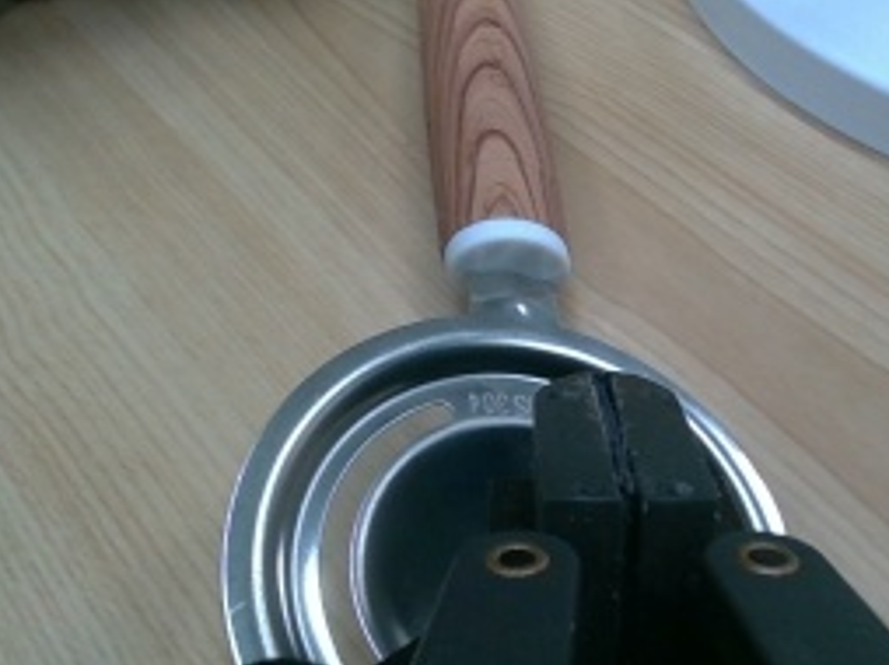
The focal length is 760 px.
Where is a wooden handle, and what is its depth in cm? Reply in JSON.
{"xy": [488, 138], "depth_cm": 13.6}
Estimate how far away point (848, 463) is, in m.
0.115
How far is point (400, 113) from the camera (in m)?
0.160
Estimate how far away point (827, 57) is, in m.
0.146
